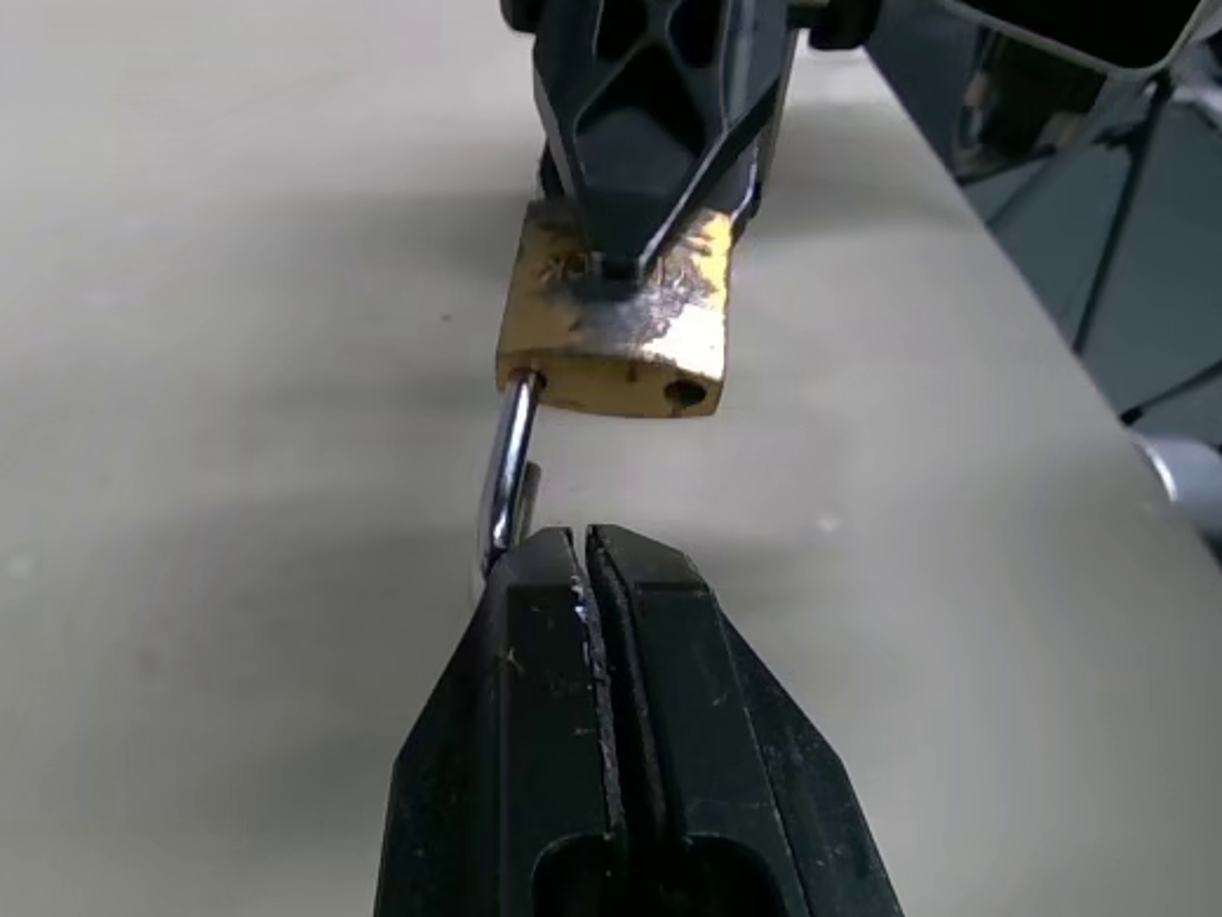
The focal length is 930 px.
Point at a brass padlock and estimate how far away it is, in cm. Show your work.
Pixel: (614, 342)
Edge pixels: (506, 303), (727, 315)
Size in pixels = √((727 − 506)² + (315 − 303)²) = 221 px
Actual size ≈ 2.4 cm
Distance = focal length × actual size / size in pixels = 930 × 2.4 / 221 = 10.1 cm
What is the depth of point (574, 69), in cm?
10.2
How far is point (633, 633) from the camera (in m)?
0.073
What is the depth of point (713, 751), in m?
0.064
